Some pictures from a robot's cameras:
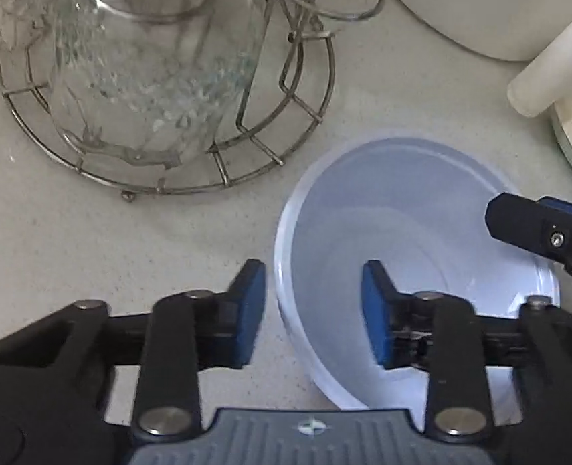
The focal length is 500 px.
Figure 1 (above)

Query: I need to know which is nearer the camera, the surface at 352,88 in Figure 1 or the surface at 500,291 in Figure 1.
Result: The surface at 500,291 in Figure 1.
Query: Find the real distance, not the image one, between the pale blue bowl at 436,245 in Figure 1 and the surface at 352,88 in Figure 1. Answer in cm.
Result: Around 10.1 centimetres.
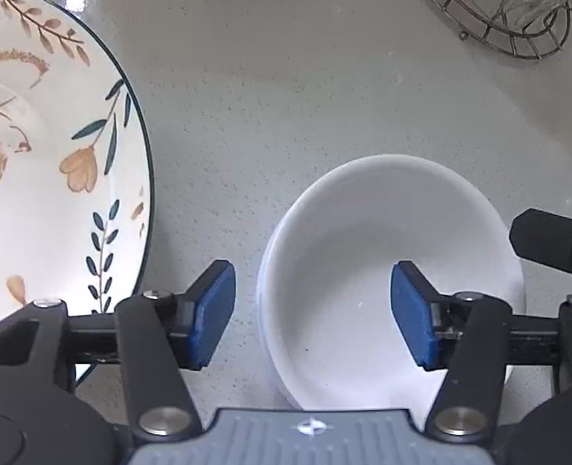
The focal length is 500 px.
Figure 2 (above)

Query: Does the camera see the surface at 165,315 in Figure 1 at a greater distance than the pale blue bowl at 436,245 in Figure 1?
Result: nope
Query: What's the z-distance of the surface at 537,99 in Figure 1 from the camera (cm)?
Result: That's 25.2 centimetres.
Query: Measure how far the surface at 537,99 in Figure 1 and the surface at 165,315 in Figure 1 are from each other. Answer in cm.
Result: About 24.4 centimetres apart.
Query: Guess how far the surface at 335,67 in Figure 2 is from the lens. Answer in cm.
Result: I'd say 27.7 centimetres.
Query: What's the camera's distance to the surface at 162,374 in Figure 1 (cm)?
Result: Approximately 7.5 centimetres.
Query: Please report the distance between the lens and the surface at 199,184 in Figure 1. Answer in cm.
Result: I'd estimate 21.4 centimetres.
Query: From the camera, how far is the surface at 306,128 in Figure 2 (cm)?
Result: 26.4 centimetres from the camera.
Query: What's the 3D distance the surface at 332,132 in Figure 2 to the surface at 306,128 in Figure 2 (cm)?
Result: 1.5 centimetres
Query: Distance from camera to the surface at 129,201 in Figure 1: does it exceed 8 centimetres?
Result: yep
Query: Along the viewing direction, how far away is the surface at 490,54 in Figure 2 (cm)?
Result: The depth is 31.7 centimetres.
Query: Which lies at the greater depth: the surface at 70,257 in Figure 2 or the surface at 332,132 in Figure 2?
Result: The surface at 332,132 in Figure 2 lies farther out.
